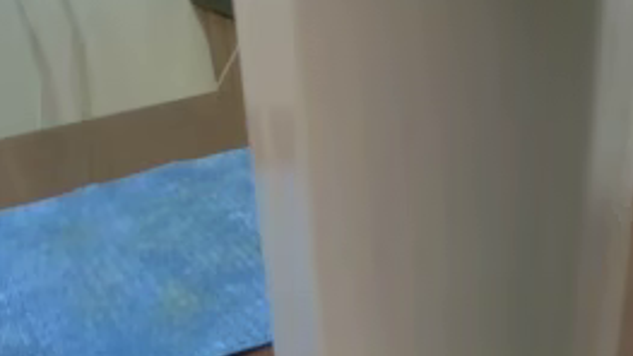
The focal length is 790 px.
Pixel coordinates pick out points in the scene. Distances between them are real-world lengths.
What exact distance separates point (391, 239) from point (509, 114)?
0.44 inches

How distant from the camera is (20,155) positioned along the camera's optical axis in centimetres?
77.5

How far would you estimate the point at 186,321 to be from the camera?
1.506 ft

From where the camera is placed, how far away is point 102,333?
461 millimetres

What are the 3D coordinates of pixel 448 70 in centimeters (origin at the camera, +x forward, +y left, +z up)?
(4.8, -0.8, 0.6)

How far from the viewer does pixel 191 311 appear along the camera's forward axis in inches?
18.49

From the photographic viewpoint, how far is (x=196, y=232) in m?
0.57

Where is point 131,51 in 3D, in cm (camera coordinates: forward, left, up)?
(165.5, 35.3, 24.3)

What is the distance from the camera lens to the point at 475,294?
5.1cm

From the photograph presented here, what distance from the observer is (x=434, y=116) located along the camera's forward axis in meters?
0.05

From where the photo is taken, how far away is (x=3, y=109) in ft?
5.00

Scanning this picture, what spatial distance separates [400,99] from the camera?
49 millimetres

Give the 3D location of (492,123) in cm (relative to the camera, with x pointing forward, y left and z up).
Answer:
(4.8, -1.1, 0.3)
